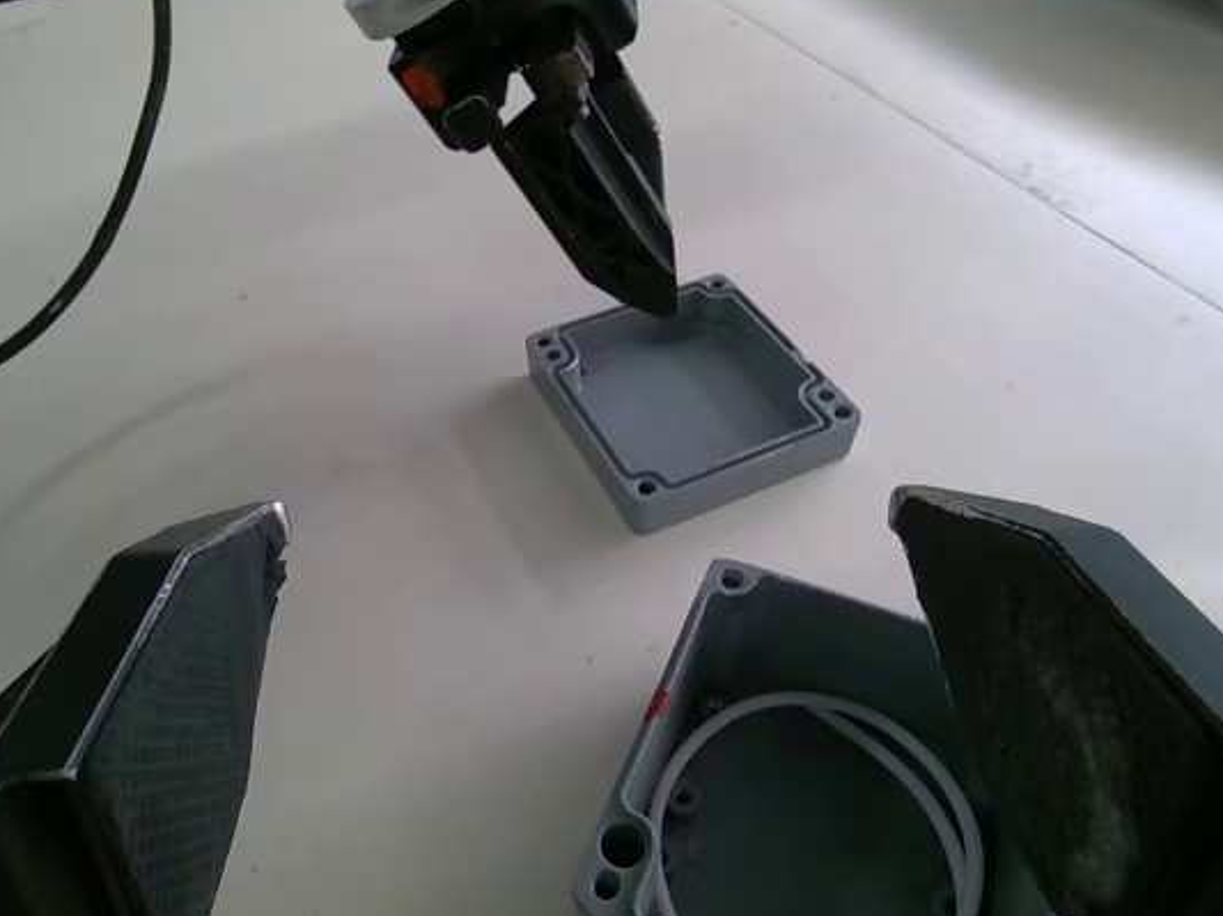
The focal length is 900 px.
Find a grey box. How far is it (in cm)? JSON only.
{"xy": [698, 407], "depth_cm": 27.1}
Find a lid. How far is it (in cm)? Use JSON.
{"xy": [1107, 703], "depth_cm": 6.6}
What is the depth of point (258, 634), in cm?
9.2
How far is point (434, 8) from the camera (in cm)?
20.7
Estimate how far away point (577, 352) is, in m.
0.272
